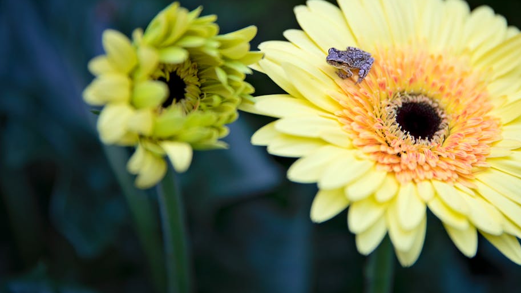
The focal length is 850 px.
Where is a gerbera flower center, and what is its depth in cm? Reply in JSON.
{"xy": [421, 116], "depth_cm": 27.8}
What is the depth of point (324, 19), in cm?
26.6
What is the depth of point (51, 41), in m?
0.38
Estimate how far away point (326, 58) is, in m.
0.26
